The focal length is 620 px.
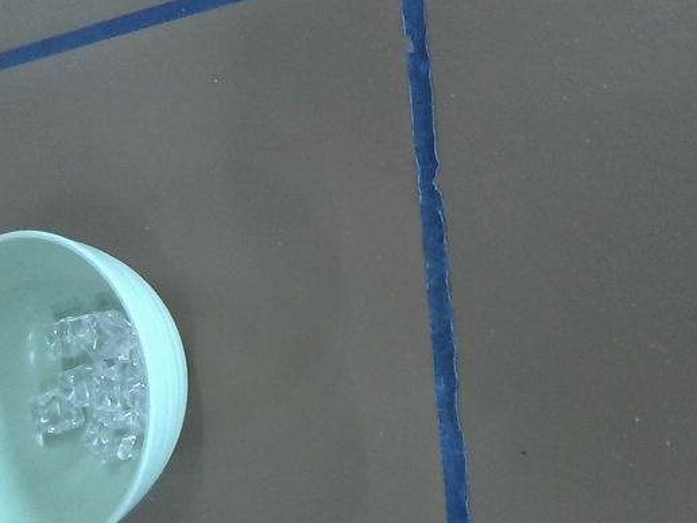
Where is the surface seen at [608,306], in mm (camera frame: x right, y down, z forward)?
(97, 17, 234)

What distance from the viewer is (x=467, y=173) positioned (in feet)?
0.830

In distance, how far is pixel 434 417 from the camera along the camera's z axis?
0.258 m

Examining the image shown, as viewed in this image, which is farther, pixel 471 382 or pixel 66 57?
pixel 66 57

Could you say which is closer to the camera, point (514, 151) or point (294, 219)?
point (514, 151)

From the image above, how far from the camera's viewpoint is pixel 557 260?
240 mm

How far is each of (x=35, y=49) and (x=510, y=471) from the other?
32.5 centimetres

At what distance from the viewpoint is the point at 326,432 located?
276mm

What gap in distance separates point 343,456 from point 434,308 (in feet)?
0.253

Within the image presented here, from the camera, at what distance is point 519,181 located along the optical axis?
0.245 meters

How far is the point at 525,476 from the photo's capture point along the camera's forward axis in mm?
245

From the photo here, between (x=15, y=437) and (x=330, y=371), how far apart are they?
6.54 inches

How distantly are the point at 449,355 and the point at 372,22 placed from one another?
5.74 inches

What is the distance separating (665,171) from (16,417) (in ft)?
1.032

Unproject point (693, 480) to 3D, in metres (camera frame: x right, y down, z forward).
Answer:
(0.122, 0.078, 0.223)

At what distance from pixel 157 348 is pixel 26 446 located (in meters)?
0.116

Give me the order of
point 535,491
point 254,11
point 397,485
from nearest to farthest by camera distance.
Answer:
point 535,491 < point 397,485 < point 254,11

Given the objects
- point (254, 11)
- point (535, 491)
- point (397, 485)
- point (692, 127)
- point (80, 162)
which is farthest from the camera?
point (80, 162)

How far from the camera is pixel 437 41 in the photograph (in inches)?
10.13

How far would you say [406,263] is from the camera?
262 mm

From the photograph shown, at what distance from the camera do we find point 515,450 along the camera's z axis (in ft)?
0.808

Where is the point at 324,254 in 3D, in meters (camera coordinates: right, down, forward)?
(-0.011, -0.003, 0.276)

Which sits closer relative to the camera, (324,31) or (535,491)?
(535,491)
